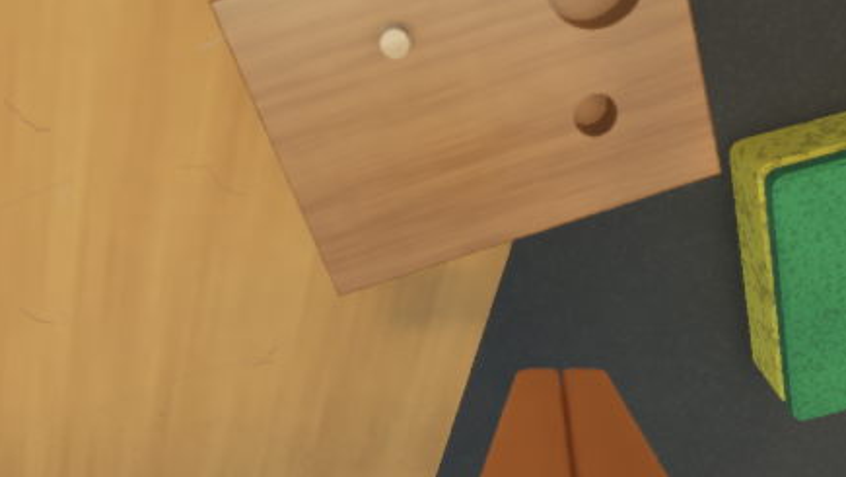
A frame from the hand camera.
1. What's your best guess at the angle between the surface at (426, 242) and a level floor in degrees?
0
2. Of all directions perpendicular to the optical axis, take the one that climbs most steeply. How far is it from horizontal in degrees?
23
